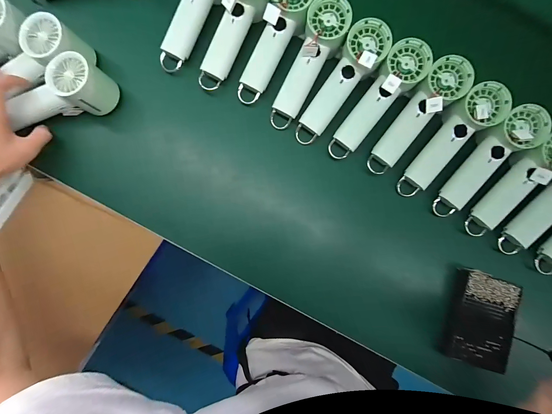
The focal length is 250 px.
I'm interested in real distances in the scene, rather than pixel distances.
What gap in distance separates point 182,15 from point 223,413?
1.761ft

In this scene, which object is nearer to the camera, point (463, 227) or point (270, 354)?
point (463, 227)

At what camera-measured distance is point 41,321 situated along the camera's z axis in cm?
43.1

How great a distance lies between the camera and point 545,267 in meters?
0.38

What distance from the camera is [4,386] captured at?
0.875 feet

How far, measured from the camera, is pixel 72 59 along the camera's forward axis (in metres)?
0.34

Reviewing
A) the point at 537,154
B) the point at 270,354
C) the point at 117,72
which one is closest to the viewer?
the point at 537,154

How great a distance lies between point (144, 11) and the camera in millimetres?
424

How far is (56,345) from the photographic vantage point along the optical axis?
1.445ft

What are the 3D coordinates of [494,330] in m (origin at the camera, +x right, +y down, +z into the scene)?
(0.333, 0.188, 0.380)

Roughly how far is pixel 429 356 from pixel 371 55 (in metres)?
0.47

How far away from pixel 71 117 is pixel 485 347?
28.62 inches

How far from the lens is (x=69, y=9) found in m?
0.41

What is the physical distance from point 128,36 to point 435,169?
0.55 meters

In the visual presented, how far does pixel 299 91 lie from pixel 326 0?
130mm

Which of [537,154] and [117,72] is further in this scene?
[117,72]

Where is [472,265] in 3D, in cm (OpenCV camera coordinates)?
(31.7, 9.4, 40.4)

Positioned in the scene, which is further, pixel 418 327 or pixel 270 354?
pixel 270 354

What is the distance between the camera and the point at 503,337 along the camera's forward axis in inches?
14.86

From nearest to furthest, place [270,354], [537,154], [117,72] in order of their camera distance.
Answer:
[537,154] < [117,72] < [270,354]

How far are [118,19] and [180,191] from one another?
306 millimetres

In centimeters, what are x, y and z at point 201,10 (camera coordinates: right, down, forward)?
(-11.5, -30.4, 38.6)

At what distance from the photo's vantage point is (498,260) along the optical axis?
400mm
